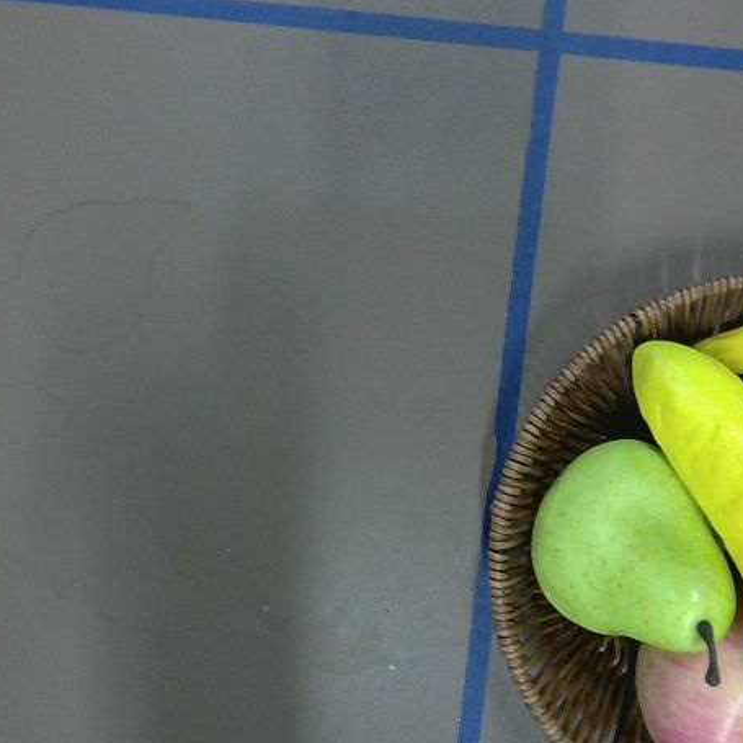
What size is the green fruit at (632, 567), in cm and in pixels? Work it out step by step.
Physical size ~ 7.7 cm
Edges: (567, 469), (687, 650)
Apparent size = sqrt((687 - 567)**2 + (650 - 469)**2) = 217 px
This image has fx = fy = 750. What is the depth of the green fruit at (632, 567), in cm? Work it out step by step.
Depth = focal length * physical size / apparent size = 750 * 7.7 / 217 = 26.6 cm
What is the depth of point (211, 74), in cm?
34.4
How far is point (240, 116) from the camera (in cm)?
34.4
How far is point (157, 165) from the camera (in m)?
0.344
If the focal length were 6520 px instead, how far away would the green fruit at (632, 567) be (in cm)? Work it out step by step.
Depth = focal length * physical size / apparent size = 6520 * 7.7 / 217 = 231.4 cm
